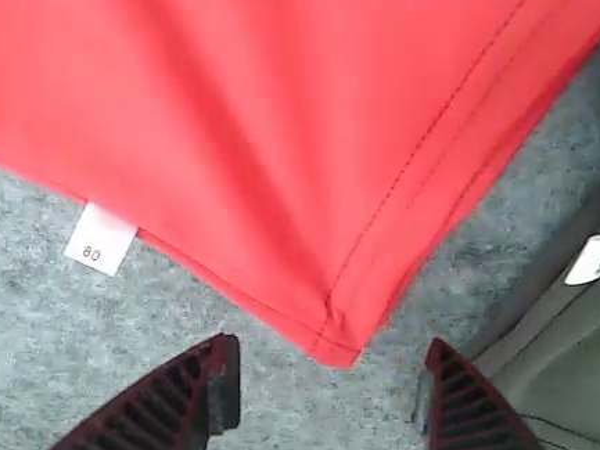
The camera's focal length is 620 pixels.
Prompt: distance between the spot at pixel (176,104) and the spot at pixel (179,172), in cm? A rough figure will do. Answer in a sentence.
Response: The vector from the spot at pixel (176,104) to the spot at pixel (179,172) has a length of 2 cm.

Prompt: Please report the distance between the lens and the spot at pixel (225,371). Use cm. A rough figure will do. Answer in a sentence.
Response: The estimated depth of the spot at pixel (225,371) from the camera is 12 cm.

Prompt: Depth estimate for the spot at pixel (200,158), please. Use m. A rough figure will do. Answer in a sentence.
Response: From the lens, the spot at pixel (200,158) is about 0.17 m away.

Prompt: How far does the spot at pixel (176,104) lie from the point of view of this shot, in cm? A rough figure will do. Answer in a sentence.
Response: The distance from the camera to the spot at pixel (176,104) is 16 cm.

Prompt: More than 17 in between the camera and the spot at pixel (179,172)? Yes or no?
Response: No

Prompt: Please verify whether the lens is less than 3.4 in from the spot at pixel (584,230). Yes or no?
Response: No

